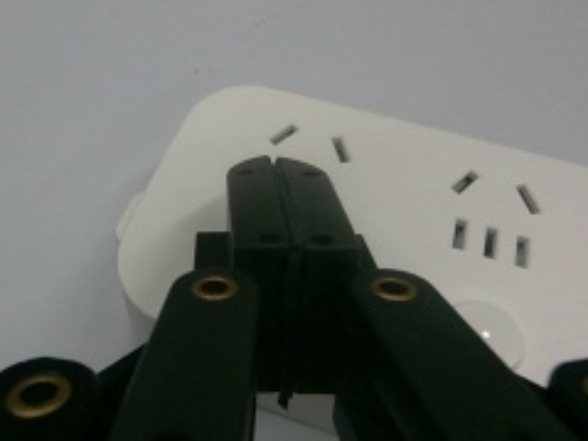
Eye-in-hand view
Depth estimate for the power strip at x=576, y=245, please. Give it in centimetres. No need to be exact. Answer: Maybe 12cm.
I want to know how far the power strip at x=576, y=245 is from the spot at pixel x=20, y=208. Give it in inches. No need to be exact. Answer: 5in or so.
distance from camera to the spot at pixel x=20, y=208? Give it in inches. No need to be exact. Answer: Approximately 6in.
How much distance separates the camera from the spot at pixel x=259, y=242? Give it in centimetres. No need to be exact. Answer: Roughly 8cm from the viewpoint.
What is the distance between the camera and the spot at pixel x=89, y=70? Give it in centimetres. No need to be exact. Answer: I'd estimate 18cm.
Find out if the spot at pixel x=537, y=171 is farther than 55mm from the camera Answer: Yes
